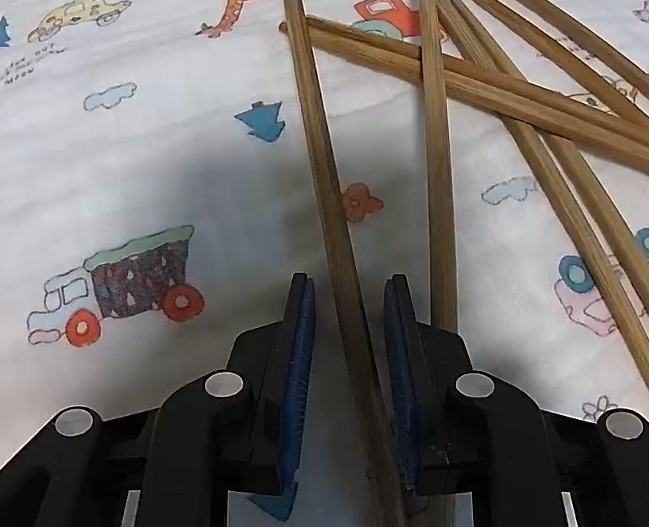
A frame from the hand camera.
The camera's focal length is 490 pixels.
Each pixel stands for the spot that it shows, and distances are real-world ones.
From the point at [290, 45] to the point at [370, 282] it is 97 mm.
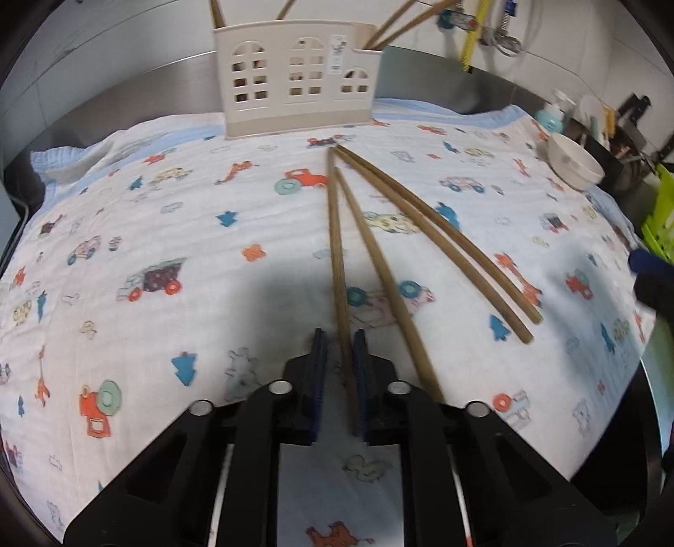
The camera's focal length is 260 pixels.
From the point at [510, 373] to the point at [260, 344] it is 142 mm.
